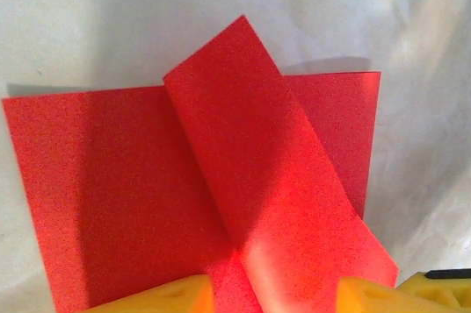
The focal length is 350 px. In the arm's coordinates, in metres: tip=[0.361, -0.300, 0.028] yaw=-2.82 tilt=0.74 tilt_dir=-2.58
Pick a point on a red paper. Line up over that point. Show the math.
Red paper: pixel (127, 220)
Spot straight below the gripper: (256, 280)
Error right in the image ≈ -0.031 m
Error up in the image ≈ 0.027 m
Image right, in the arm's axes = (cos(yaw), sin(yaw)) = (cos(-2.82), sin(-2.82)) = (-0.949, -0.316)
Image up, in the arm's axes = (-sin(yaw), cos(yaw)) = (0.316, -0.949)
Move = error right × image right + error up × image up = -0.031 × (-0.949, -0.316) + 0.027 × (0.316, -0.949) = (0.038, -0.016) m
Target = tip + move = (0.361, -0.300) + (0.038, -0.016) = (0.399, -0.316) m
Distance to move = √(0.038² + (-0.016)²) = 0.041 m
Lined up already (within 0.02 m)? 0.041 ≥ 0.02, so no
